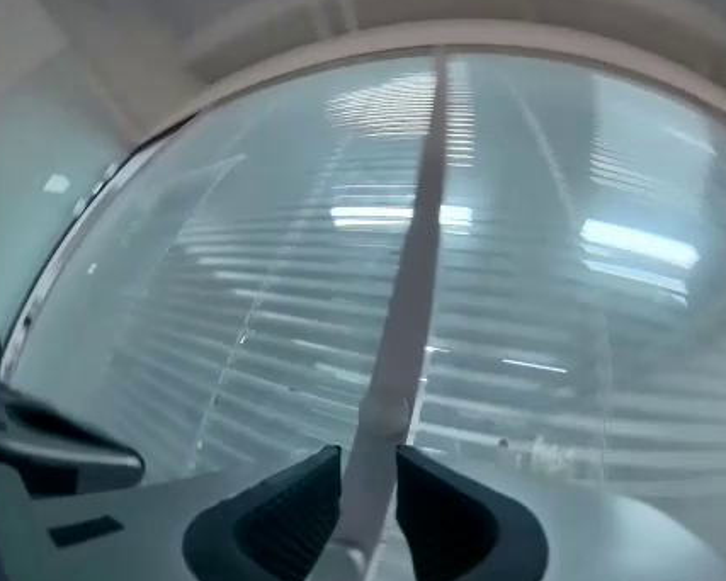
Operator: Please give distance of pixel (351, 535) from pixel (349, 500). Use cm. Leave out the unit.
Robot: 2.4
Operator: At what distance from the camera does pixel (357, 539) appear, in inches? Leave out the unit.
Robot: 4.6
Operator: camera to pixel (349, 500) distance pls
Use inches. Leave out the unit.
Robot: 5.3
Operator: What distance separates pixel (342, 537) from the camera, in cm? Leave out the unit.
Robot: 11.9
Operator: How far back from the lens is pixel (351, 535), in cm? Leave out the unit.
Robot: 11.9
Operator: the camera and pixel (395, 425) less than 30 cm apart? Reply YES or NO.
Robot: YES
